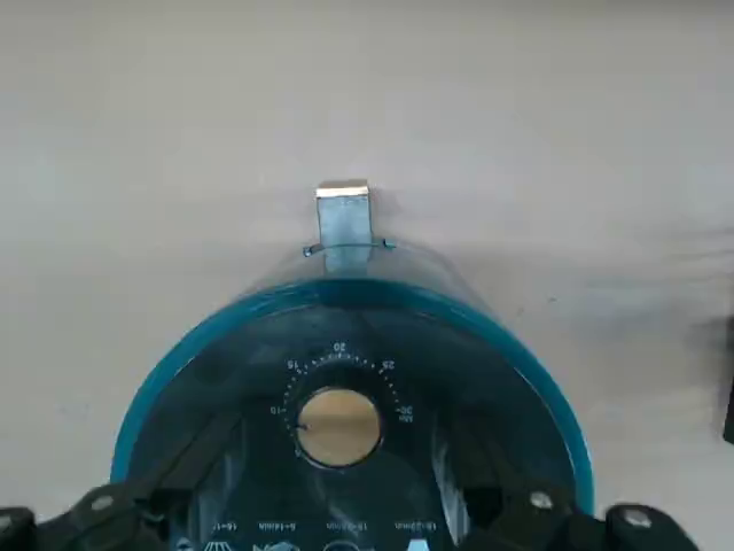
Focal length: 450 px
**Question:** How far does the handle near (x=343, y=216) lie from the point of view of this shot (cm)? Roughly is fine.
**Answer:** 29 centimetres.

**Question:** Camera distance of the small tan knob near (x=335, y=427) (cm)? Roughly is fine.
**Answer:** 16 centimetres from the camera.

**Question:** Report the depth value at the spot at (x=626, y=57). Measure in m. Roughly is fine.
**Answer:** Looks like 0.40 metres.

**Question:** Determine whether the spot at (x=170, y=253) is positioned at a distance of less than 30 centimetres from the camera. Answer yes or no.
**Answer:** no

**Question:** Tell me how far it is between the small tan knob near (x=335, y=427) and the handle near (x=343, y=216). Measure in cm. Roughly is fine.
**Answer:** Estimated: 17 centimetres.

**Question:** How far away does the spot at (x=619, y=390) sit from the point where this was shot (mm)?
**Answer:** Close to 447 millimetres.

